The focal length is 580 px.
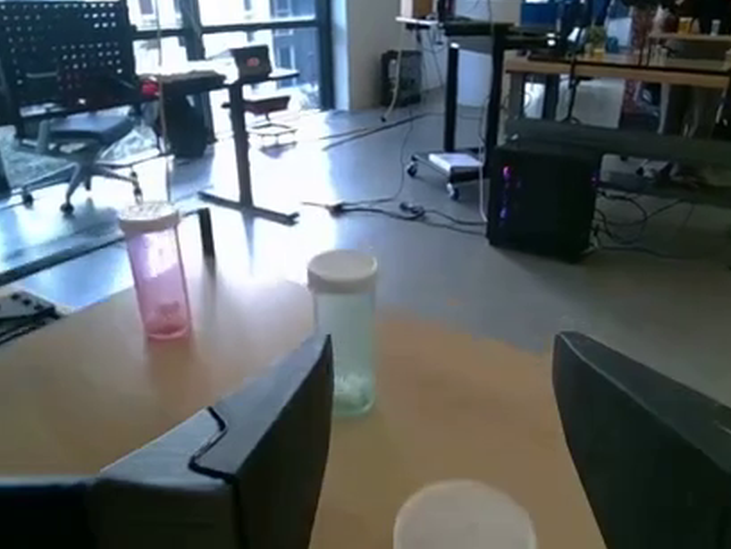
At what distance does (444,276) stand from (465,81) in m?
2.334

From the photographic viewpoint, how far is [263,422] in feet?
0.231

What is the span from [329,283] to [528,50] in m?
3.225

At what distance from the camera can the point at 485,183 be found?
3238 millimetres

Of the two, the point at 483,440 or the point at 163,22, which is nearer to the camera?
the point at 483,440

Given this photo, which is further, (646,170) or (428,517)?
(646,170)

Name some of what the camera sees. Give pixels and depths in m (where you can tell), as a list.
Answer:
- white-capped bottle (462, 526): 0.110 m
- pale green bottle (344, 331)
- pink bottle (158, 269): 0.275 m

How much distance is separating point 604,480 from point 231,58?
2.864m

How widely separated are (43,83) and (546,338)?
1.927 metres

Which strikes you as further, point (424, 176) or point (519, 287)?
point (424, 176)

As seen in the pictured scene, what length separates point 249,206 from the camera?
3.271 m

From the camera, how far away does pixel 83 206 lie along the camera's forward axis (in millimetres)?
3392

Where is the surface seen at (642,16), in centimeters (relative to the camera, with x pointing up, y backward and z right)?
(131.0, -280.8, 140.9)

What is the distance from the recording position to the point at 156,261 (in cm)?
27.3

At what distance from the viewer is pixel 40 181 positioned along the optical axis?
3530 millimetres

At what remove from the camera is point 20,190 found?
3.475 metres

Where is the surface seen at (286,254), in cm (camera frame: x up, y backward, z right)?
(9.5, -276.1, -36.6)

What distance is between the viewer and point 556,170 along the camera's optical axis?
251.6 cm
